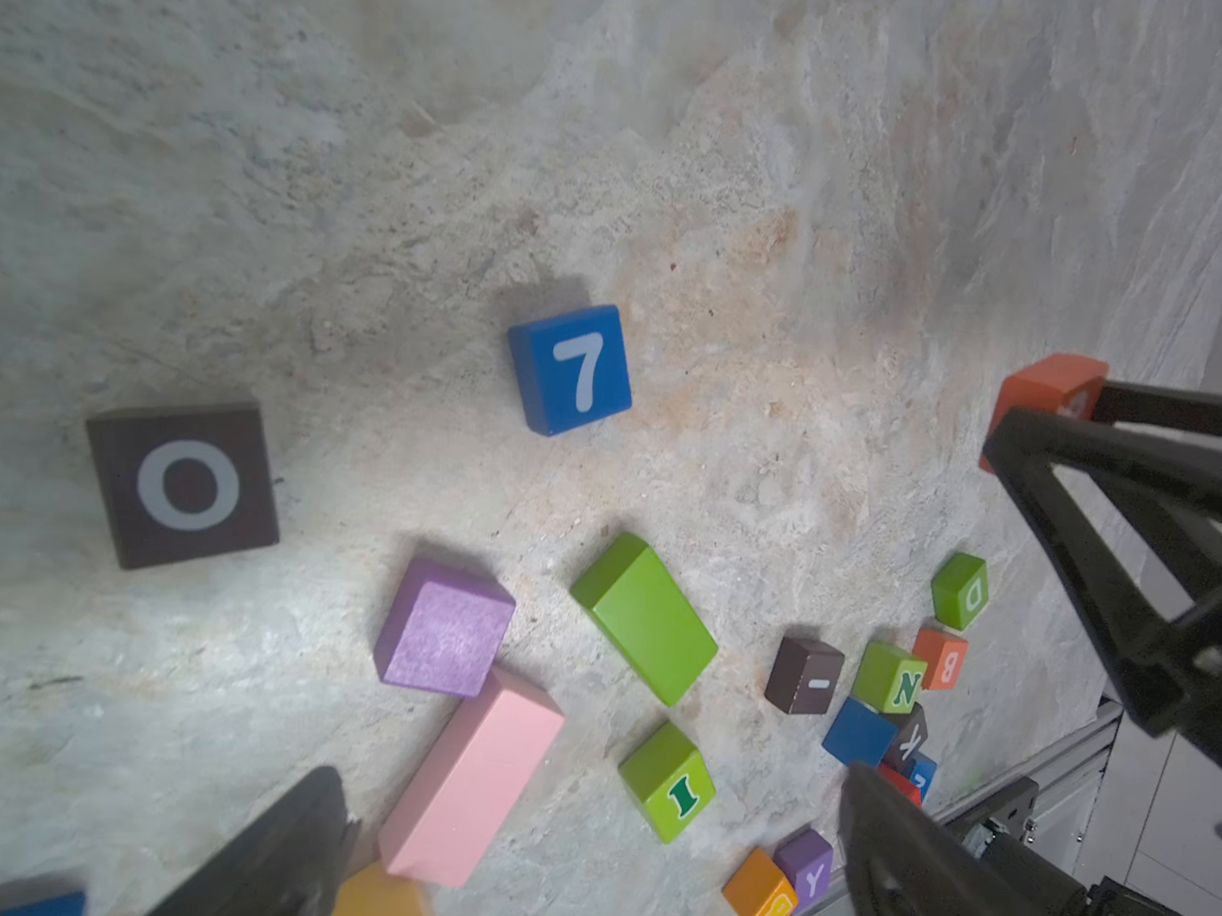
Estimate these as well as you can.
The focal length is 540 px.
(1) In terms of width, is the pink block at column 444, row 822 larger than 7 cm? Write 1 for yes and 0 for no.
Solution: 0
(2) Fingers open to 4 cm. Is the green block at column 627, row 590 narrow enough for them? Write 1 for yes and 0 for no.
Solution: 1
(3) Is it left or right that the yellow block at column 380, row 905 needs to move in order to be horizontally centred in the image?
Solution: Right.
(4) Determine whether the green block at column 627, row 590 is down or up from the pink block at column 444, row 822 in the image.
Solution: Up.
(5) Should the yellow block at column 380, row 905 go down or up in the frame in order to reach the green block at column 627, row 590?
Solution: Up.
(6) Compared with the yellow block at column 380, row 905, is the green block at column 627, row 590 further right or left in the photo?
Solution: Right.
